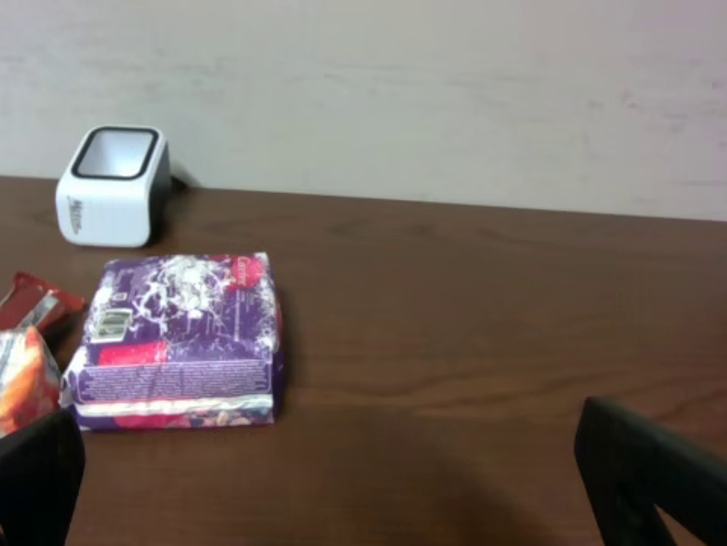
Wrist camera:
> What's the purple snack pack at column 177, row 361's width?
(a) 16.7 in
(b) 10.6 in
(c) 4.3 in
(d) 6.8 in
(c)
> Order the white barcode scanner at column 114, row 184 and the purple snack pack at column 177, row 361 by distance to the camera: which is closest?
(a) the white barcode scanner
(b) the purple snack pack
(b)
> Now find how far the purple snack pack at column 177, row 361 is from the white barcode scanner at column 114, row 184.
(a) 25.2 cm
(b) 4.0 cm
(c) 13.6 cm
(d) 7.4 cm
(a)
